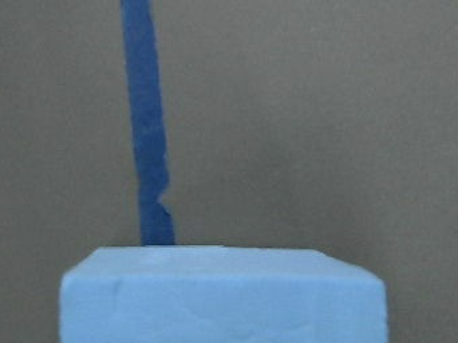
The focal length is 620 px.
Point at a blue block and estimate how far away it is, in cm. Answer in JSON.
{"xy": [169, 326], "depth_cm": 11.9}
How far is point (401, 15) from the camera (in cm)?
18.9
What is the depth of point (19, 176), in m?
0.184
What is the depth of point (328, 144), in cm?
18.3
